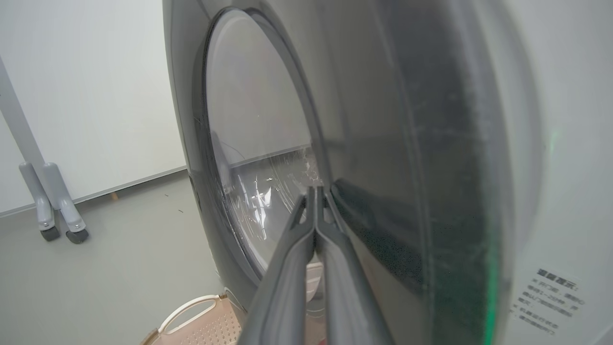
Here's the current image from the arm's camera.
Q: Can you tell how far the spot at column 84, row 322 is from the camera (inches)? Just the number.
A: 21.7
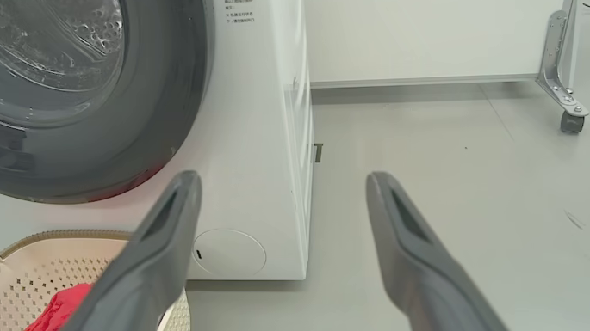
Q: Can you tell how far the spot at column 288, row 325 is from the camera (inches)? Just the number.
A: 24.0
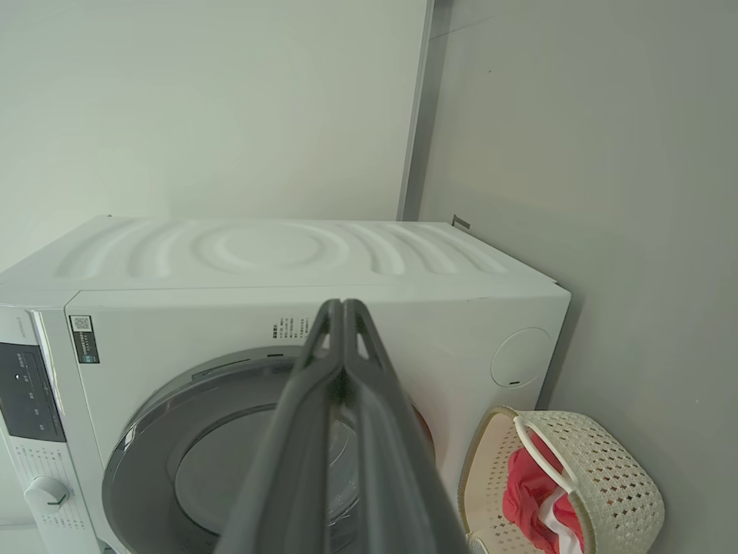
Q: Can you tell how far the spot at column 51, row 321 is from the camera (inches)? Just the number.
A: 16.7
